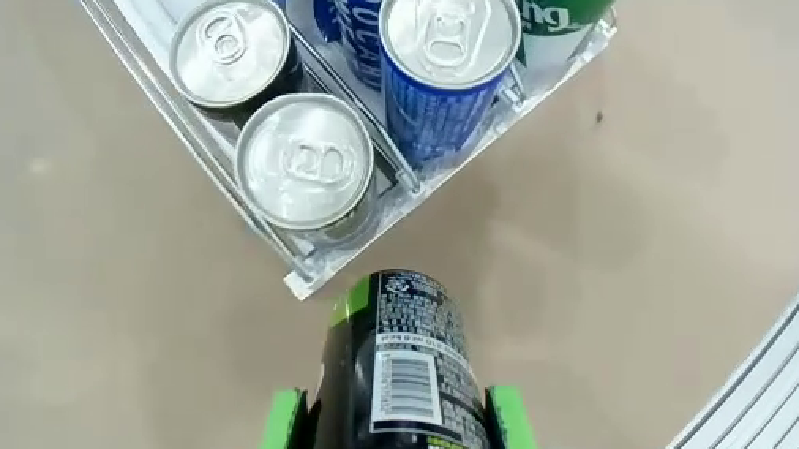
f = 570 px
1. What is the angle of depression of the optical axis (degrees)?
83
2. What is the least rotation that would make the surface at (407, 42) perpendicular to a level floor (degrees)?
87
